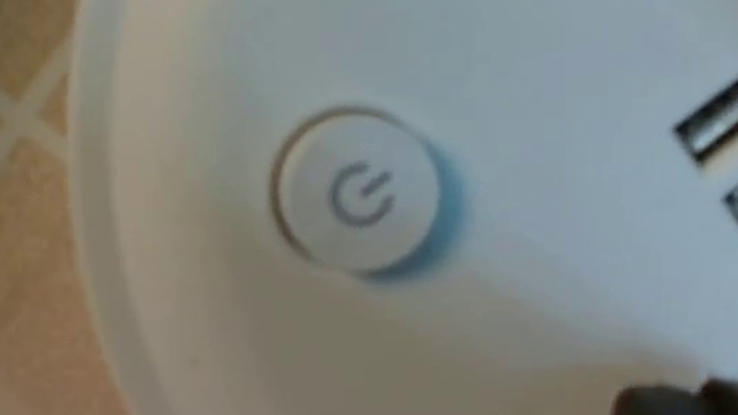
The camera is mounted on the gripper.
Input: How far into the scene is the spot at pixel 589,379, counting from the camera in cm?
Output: 12.9
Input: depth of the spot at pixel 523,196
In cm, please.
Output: 12.3
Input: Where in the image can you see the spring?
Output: no spring in view
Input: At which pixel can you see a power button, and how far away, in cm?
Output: 360,192, 11.8cm
